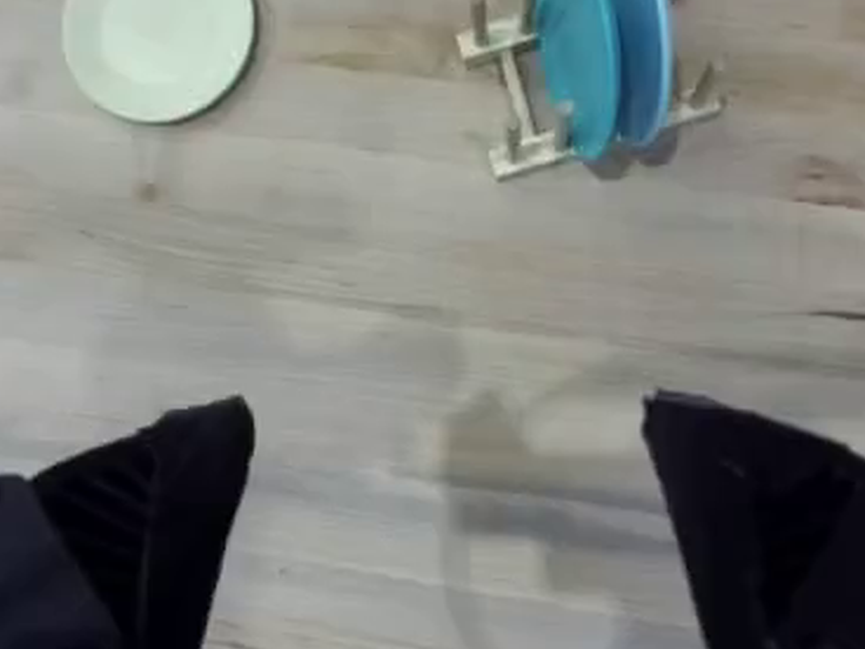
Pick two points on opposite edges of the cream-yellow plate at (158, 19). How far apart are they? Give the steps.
Real size: about 11.5 cm
Edges: (64, 30), (255, 30)
Size in the image = 255 - 64 = 191 px
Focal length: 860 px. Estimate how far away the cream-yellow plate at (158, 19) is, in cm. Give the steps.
Distance = focal length * real size / size in the image = 860 * 11.5 / 191 = 51.8 cm
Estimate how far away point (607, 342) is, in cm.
47.5
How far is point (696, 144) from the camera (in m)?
0.48
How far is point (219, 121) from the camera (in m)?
0.50
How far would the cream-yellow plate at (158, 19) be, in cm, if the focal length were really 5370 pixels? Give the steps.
Distance = focal length * real size / size in the image = 5370 * 11.5 / 191 = 323.3 cm
